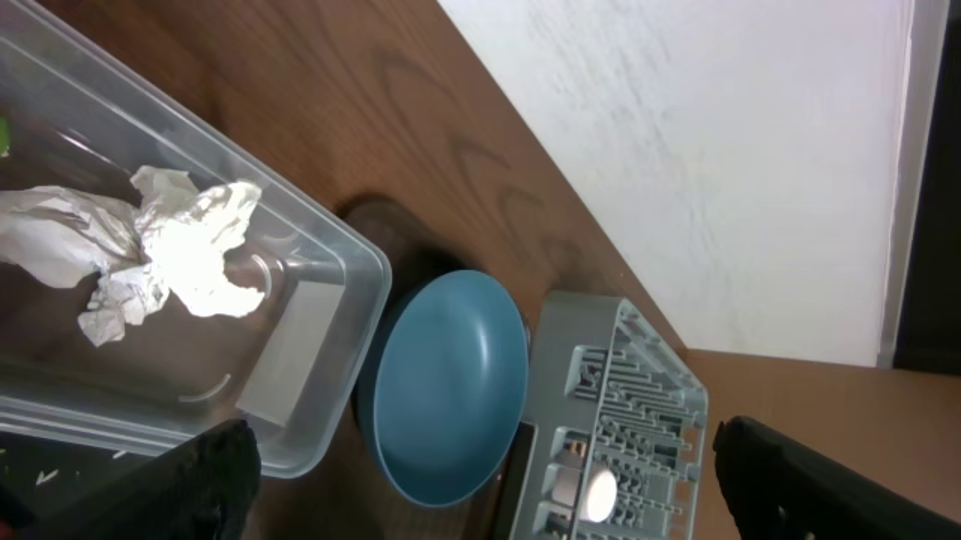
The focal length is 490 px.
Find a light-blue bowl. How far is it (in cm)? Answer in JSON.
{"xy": [442, 387], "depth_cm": 47.3}
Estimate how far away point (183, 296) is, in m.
0.244
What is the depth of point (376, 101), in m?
0.410
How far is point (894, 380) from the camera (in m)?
0.915
